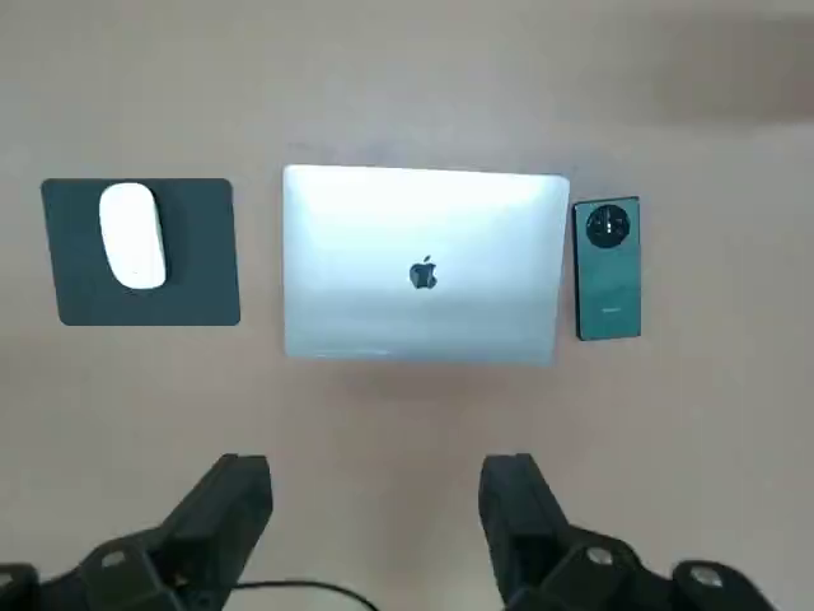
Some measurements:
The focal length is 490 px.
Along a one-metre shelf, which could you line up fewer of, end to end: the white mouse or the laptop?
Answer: the laptop
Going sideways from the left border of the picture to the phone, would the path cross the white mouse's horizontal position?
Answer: yes
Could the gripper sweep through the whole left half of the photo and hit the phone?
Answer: no
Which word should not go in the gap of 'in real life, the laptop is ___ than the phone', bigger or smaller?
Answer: smaller
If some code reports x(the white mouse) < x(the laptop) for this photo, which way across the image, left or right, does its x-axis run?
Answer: right
